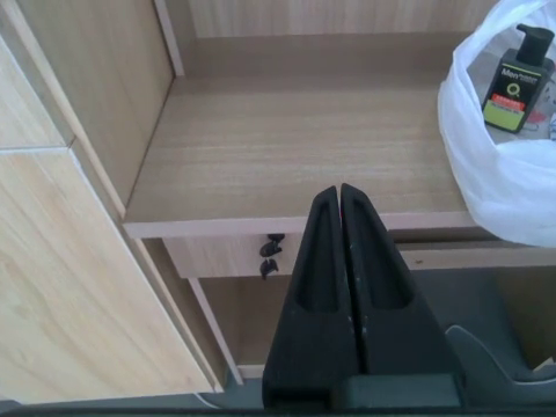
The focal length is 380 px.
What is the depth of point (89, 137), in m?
0.37
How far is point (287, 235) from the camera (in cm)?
48.4
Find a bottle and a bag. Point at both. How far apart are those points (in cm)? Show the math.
Bottle: pixel (526, 67), depth ≈ 48.8 cm
Bag: pixel (541, 175), depth ≈ 37.5 cm
Offset in the image plane ≈ 16.4 cm
Depth offset = 48.8 − 37.5 = 11.3 cm
Distance = √(offset in the image plane² + depth offset²) = √(16.4² + 11.3²) = 19.9 cm
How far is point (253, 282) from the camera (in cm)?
100.8
